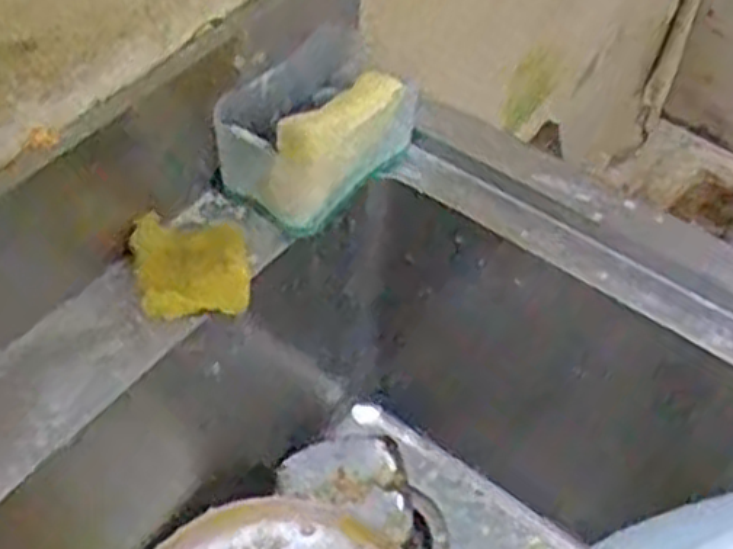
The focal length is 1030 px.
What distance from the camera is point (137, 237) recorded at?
687 millimetres

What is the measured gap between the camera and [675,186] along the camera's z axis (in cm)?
189.7

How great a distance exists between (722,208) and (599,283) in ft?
4.205

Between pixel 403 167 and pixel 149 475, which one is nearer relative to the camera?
pixel 403 167

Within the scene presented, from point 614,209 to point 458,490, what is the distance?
32.7cm

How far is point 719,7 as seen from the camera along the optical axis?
174.7 cm

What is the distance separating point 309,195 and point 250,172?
0.144ft

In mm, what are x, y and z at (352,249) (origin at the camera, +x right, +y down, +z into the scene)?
(-11, -21, 843)

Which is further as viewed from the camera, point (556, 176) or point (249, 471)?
point (249, 471)

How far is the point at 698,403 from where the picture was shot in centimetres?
72.3

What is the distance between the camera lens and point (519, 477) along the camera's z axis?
0.901m

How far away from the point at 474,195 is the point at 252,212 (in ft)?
0.528

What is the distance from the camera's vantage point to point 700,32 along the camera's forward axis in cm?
182.3

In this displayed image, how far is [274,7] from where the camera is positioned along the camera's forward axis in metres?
0.761

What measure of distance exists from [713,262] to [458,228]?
6.91 inches

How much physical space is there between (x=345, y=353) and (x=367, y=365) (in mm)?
23

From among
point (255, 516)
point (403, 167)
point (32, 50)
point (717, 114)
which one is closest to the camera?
point (32, 50)

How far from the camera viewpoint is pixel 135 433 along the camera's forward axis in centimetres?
86.6

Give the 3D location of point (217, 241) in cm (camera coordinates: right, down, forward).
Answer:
(-9.9, -2.2, 68.5)

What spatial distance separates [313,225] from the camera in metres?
0.699

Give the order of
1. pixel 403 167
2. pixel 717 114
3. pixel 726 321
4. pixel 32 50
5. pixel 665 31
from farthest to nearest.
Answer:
pixel 717 114, pixel 665 31, pixel 403 167, pixel 726 321, pixel 32 50

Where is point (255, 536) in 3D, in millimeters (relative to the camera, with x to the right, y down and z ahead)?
(-90, 212, 829)

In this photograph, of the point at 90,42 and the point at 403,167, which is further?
the point at 403,167
